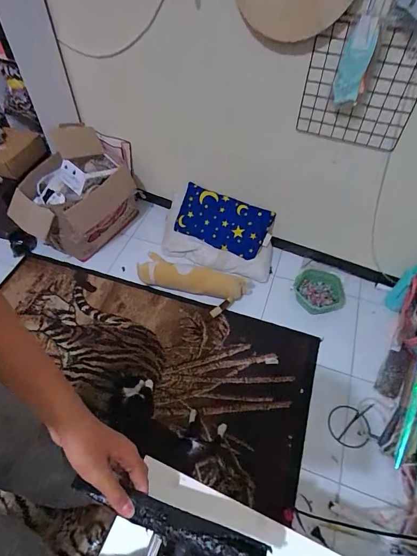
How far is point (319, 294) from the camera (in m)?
1.48
